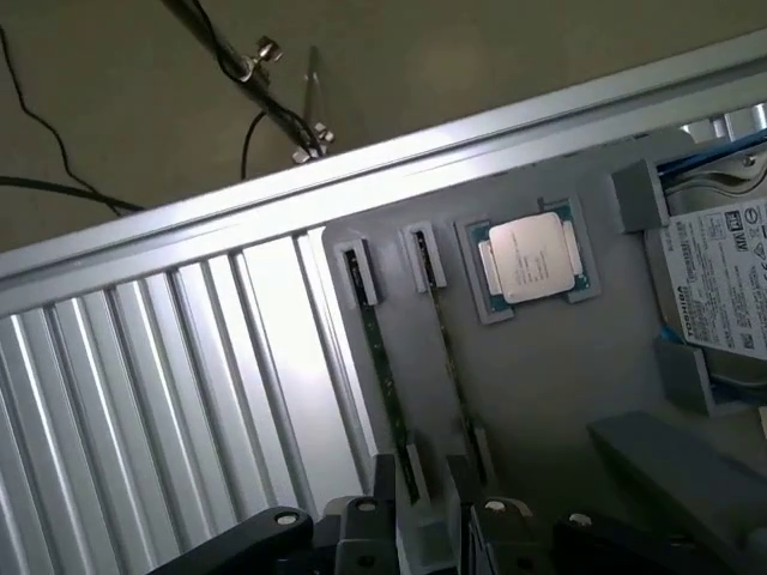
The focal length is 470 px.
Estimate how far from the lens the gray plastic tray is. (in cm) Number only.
25.8

